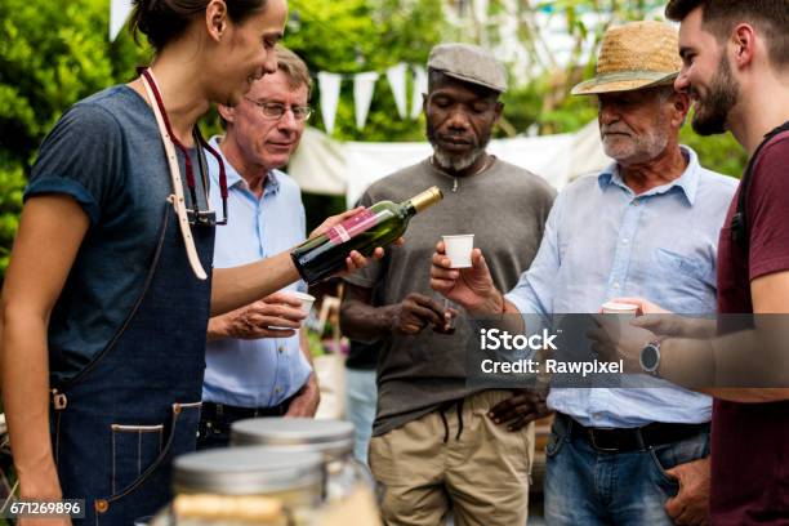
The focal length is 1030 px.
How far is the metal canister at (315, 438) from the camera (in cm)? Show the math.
Edge pixels: (229, 442), (354, 447)
True size ≈ 18.5 cm
Size in pixels = √((354 - 229)² + (447 - 442)²) = 125 px
Distance = focal length · true size / size in pixels = 1030 · 18.5 / 125 = 152.4 cm
